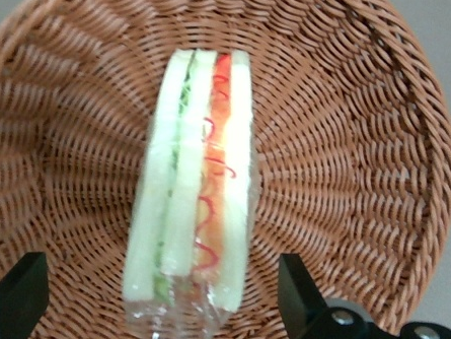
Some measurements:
Prompt: Is the gripper more to the left than the basket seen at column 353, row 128 is?
Response: Yes

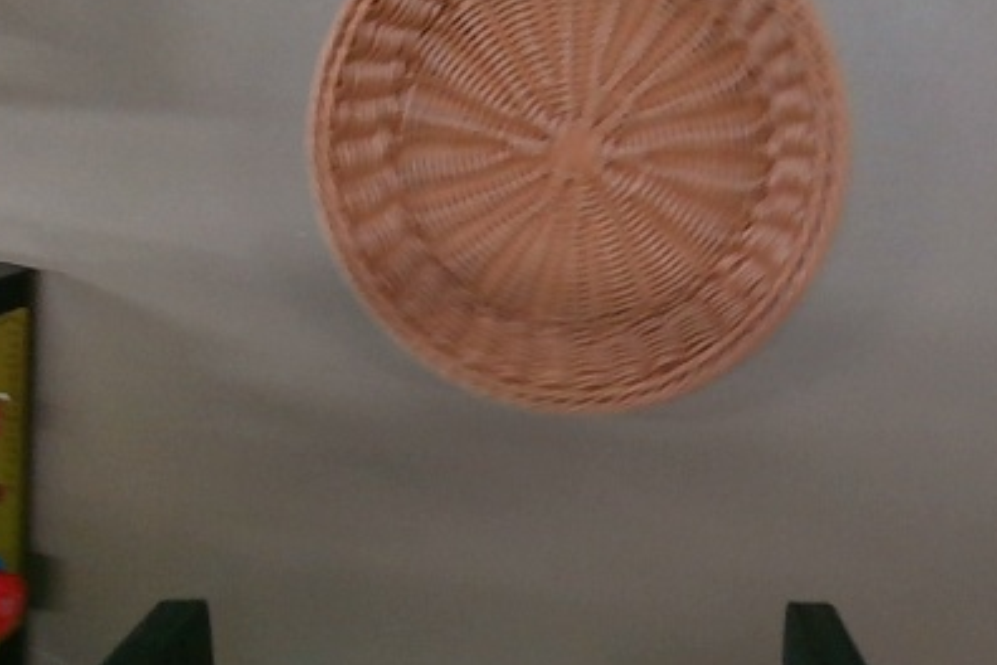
Prompt: Is the gripper more to the left than the basket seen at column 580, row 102 is?
Response: Yes

